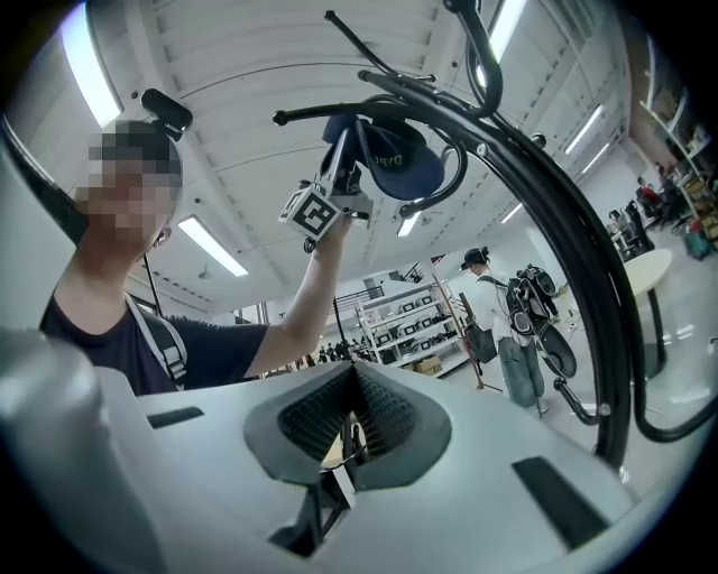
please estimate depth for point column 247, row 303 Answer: Roughly 3498 mm.
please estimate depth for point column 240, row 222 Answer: Roughly 1713 mm.
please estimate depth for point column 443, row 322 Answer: Roughly 3112 mm.
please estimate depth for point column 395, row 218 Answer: Roughly 2628 mm.
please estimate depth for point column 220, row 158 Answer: Roughly 1062 mm.
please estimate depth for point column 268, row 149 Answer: Roughly 1199 mm.
